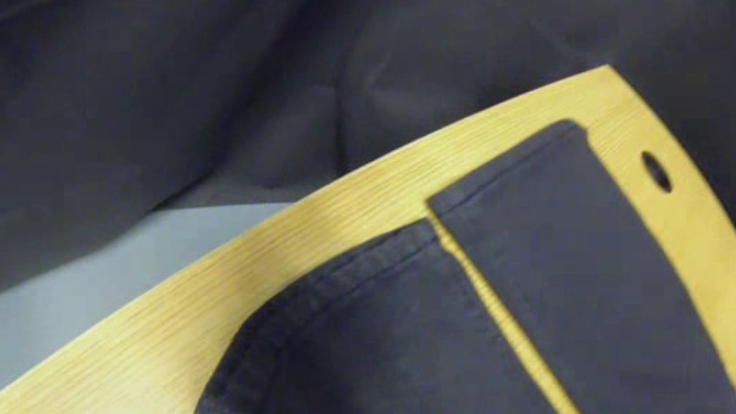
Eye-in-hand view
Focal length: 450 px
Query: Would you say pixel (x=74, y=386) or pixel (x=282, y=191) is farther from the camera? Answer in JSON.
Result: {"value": "pixel (x=282, y=191)"}
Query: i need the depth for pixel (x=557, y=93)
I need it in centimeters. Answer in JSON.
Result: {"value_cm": 39.6}
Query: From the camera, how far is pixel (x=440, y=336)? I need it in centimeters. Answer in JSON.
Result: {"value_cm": 21.6}
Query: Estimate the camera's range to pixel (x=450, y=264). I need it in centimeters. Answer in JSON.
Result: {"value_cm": 24.2}
